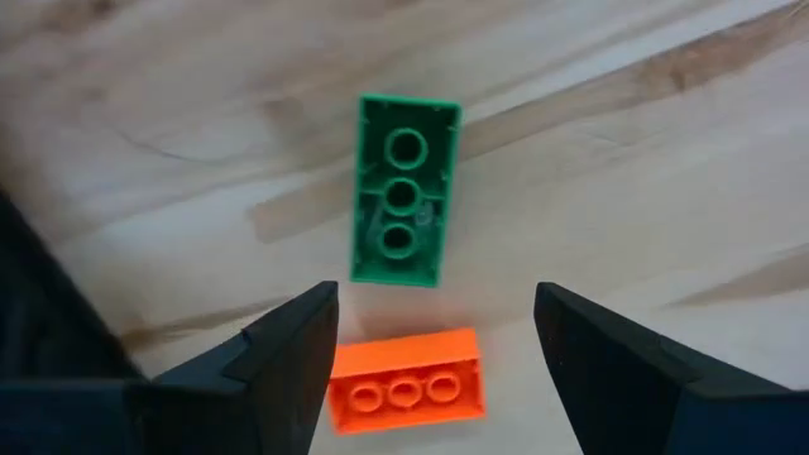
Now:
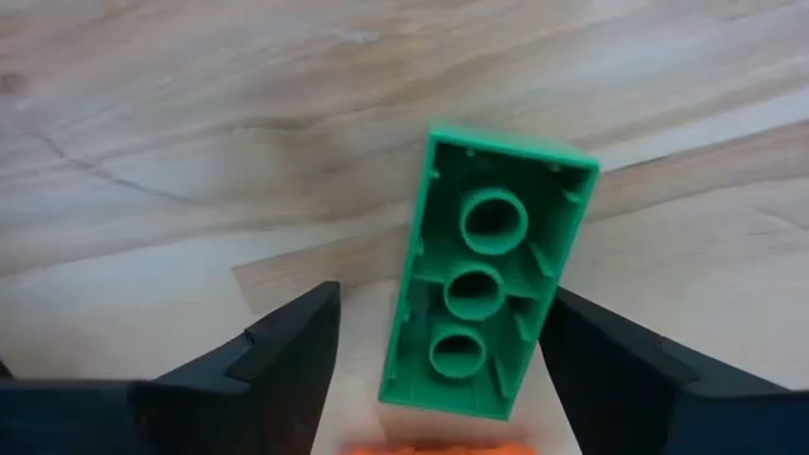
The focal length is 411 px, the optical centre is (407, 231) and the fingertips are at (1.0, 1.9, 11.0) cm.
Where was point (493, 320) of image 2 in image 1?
[418, 217]
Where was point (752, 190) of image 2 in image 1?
[583, 122]
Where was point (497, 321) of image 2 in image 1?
[422, 220]
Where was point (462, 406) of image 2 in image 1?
[406, 280]
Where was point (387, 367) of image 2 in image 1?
[354, 254]
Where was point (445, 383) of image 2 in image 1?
[393, 264]
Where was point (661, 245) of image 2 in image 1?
[534, 165]
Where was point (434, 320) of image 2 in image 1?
[380, 220]
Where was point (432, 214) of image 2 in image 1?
[369, 147]
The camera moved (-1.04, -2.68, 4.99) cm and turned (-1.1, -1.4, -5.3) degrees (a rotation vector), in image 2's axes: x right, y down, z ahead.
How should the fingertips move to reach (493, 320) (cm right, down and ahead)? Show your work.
Same point in image 1: (418, 217)
Lens distortion: small
With the camera's turn undone = (418, 217) rotated by (1.1, 1.4, 5.3) degrees = (430, 211)
Parallax in y = 211 - 320 = -109 px
Pixels from centre = 211 - 231 = -20 px
Depth = (focal length · move down - pixels from centre · move ahead) / parallax = (411 · (-2.68) - (-20) · 4.99) / (-109) = (-1101.48 - (-99.8)) / (-109) = -1001.68 / (-109) = 9.2 cm
Right of the camera = (x - centre x) · depth / focal length = (493 - 407) · 9.2 / 411 = 1.9 cm
Down from the camera = (y - centre y) · depth / focal length = (320 - 231) · 9.2 / 411 = 2.0 cm
From the fingertips = (right, down, depth) - fingertips = (1.9, 2.0, 9.2) - (1.0, 1.9, 11.0) = (0.9, 0.1, -1.8) cm
Between the fingers? yes
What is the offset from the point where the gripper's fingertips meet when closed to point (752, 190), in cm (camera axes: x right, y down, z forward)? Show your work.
Same point in image 1: (583, 122)
Lens distortion: small
With the camera's turn undone = (583, 122) rotated by (1.1, 1.4, 5.3) degrees = (606, 130)
Parallax in x = 606 - 752 = -146 px
Pixels from centre = 606 - 407 = 199 px
Depth = (focal length · move right - pixels from centre · move ahead) / parallax = (411 · (-1.04) - 199 · 4.99) / (-146) = (-427.44 - 993.01) / (-146) = -1420.45 / (-146) = 9.7 cm
Right of the camera = (x - centre x) · depth / focal length = (752 - 407) · 9.7 / 411 = 8.1 cm
Down from the camera = (y - centre y) · depth / focal length = (190 - 231) · 9.7 / 411 = -1.0 cm
From the fingertips = (right, down, depth) - fingertips = (8.1, -1.0, 9.7) - (1.0, 1.9, 11.0) = (7.1, -2.9, -1.3) cm
Between the fingers? no
